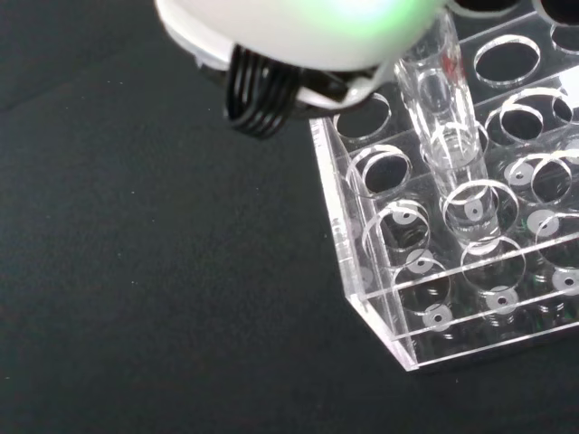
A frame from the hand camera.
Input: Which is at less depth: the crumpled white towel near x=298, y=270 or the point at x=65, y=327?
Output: Not visible
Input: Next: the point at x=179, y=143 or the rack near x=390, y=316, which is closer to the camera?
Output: The rack near x=390, y=316
